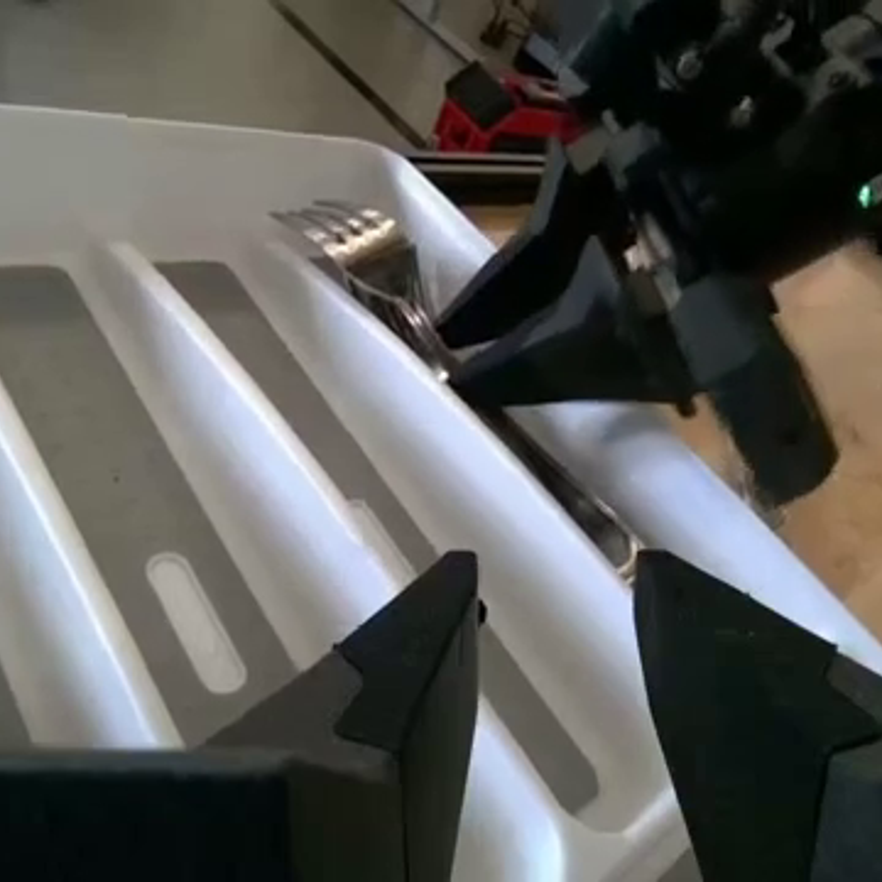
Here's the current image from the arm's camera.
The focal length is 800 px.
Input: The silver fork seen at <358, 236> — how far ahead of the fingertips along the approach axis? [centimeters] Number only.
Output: 22.8
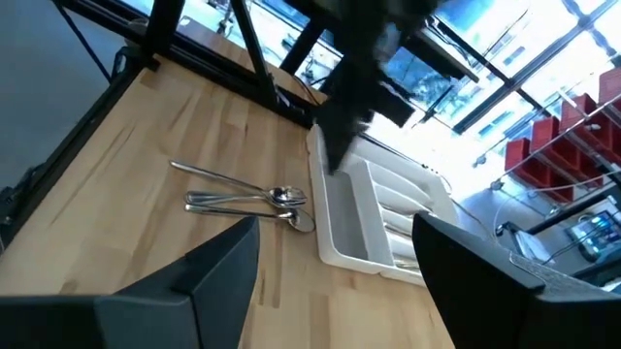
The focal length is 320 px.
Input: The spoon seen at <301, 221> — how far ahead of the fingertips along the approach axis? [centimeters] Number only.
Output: 34.1
